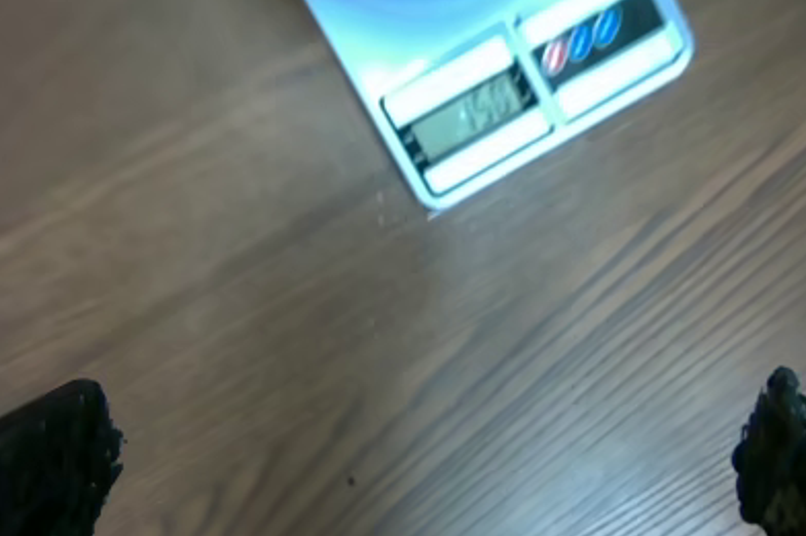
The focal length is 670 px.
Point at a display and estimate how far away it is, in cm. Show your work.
Location: (492, 101)
Opposite edges: (418, 145), (519, 87)
Size in the image = √((519 − 418)² + (145 − 87)²) = 116 px
Actual size ≈ 5.6 cm
Depth = focal length × actual size ÷ size in the image = 670 × 5.6 ÷ 116 = 32.3 cm
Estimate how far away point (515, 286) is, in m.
0.340
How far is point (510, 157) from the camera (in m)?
0.325
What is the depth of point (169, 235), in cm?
32.9
